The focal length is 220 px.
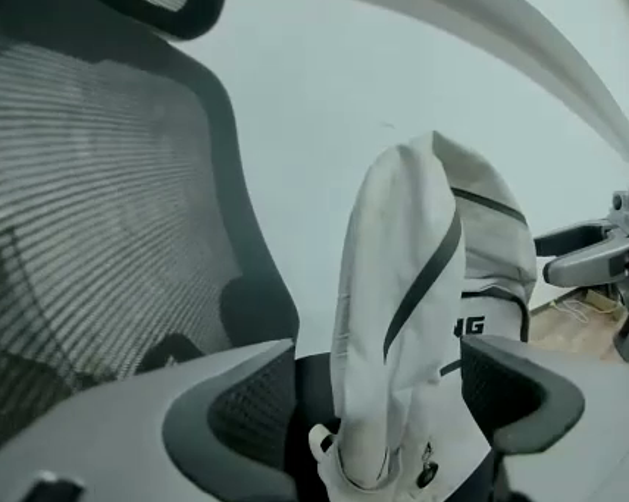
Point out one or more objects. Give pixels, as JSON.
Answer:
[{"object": "bag", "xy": [399, 330]}]

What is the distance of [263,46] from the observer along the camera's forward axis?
423mm

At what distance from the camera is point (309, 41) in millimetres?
424

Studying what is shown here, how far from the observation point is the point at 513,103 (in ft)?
1.572

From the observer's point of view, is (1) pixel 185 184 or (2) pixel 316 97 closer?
(1) pixel 185 184

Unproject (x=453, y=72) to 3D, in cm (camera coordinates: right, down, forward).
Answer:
(37.9, -53.9, 45.0)

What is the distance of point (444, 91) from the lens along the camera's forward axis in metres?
0.474

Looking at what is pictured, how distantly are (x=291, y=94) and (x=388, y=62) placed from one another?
0.272 m

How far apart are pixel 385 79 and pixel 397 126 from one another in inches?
5.20

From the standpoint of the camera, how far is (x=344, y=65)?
450mm

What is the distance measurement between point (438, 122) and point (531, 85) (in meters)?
0.519

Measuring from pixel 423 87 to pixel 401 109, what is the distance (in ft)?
0.332

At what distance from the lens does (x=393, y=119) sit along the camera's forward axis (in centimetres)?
50.4

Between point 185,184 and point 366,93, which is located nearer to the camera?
point 185,184

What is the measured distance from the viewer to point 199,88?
275 mm

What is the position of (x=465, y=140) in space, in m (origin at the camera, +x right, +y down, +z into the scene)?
(0.453, -0.351, 0.531)

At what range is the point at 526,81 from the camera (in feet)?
1.446
